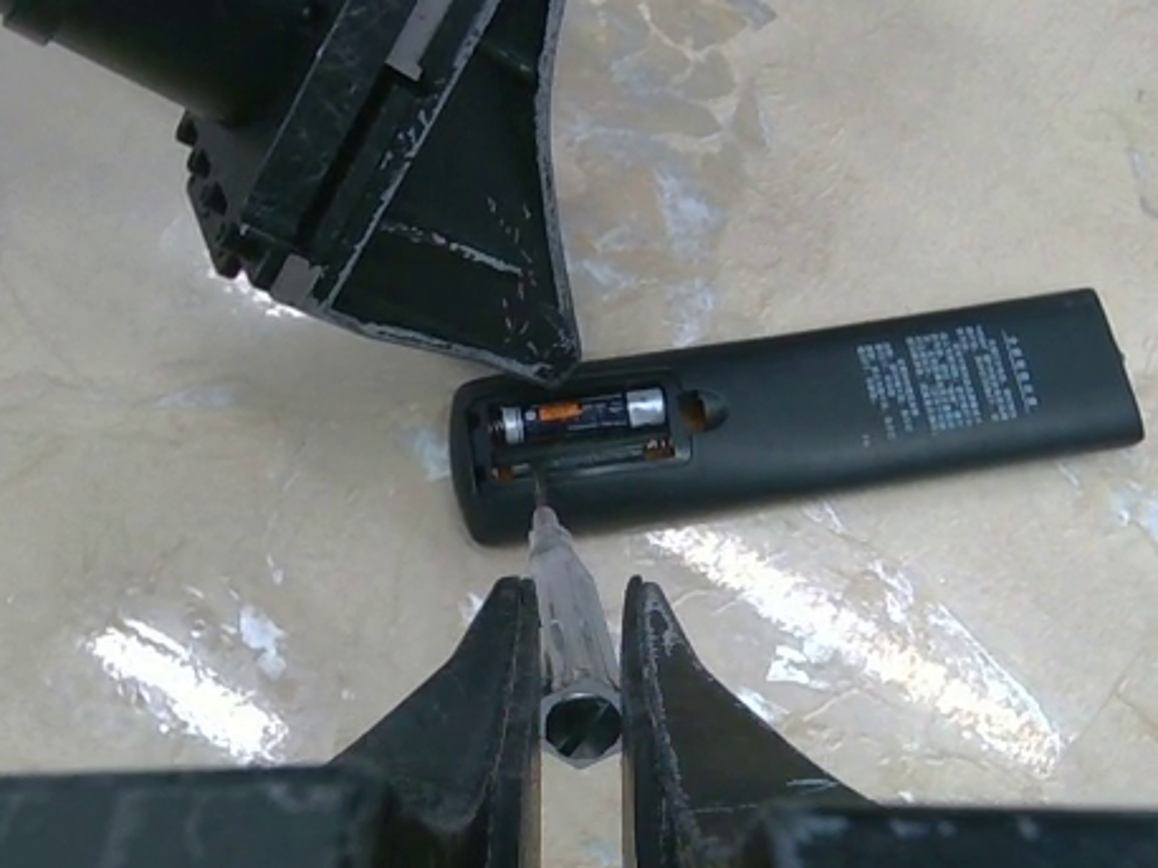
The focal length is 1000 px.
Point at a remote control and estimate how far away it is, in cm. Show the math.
Position in the image: (903, 403)
Edges: (452, 468), (1121, 361)
Size in pixels = sqrt((1121 - 452)^2 + (468 - 361)^2) = 678 px
True size ≈ 18.3 cm
Distance from the camera = focal length * true size / size in pixels = 1000 * 18.3 / 678 = 27.0 cm
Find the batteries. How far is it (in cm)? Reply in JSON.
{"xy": [580, 408], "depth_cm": 26.3}
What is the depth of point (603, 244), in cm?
29.1
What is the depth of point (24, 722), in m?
0.264
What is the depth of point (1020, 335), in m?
0.269
